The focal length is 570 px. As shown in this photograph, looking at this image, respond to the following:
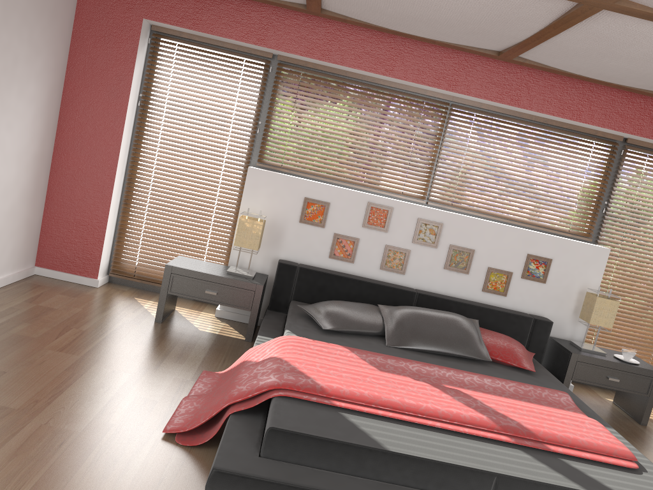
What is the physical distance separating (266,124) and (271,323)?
163 cm

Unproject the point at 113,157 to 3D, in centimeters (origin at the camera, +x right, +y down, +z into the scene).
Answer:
(-164, -67, 437)

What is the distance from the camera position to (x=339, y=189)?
4.34m

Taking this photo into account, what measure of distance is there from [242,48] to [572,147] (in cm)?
277

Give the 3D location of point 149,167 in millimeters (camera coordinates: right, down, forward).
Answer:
(-1426, -624, 4557)

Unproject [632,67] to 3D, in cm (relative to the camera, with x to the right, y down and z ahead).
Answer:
(186, -107, 343)

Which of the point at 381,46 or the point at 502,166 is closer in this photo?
the point at 381,46

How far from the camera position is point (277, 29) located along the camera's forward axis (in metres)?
4.26

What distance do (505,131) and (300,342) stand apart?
2584 mm

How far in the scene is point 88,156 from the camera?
14.3 feet

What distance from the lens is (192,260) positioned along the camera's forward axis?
427 cm

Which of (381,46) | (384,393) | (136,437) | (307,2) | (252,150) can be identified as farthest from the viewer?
(252,150)

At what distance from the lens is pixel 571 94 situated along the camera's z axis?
4370 millimetres

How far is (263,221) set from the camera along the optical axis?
13.3 ft

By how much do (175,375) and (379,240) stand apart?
1912 mm

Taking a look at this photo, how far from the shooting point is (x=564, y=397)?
10.6 ft

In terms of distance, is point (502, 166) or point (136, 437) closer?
point (136, 437)

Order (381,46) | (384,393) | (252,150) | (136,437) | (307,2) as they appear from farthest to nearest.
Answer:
(252,150) → (381,46) → (307,2) → (384,393) → (136,437)

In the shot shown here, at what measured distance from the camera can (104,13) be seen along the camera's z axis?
423 cm

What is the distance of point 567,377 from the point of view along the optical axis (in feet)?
13.5

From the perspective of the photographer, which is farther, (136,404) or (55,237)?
(55,237)

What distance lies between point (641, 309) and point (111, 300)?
4342 millimetres

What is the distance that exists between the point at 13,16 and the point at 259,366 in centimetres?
263
